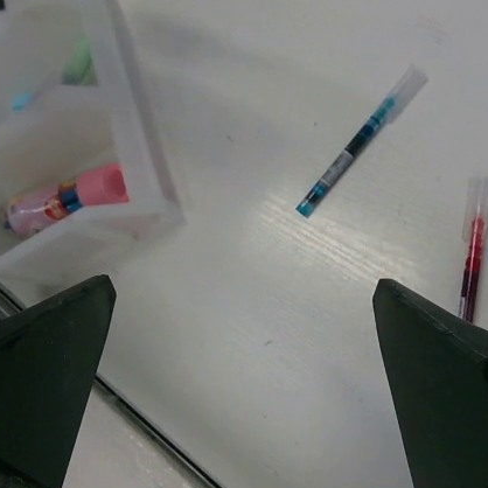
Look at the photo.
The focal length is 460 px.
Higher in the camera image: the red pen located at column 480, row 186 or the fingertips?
The red pen located at column 480, row 186.
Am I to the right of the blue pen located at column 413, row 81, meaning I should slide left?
No.
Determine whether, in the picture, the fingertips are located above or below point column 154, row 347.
Above.
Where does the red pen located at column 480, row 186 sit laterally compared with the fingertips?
15.8 centimetres right.
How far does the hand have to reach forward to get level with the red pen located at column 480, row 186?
14.6 centimetres.
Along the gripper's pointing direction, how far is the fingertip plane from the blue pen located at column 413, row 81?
23.2 centimetres.
